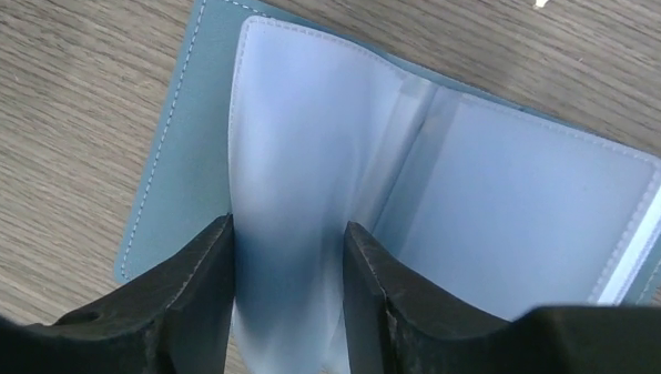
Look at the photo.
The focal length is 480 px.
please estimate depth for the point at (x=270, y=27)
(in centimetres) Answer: approximately 13 centimetres
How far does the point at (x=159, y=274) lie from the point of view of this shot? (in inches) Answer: approximately 4 inches
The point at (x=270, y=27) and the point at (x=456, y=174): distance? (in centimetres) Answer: approximately 7 centimetres
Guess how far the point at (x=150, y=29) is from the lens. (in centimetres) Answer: approximately 15 centimetres
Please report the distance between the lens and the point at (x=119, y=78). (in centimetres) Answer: approximately 15 centimetres
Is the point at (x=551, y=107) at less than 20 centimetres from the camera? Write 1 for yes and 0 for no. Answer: 1
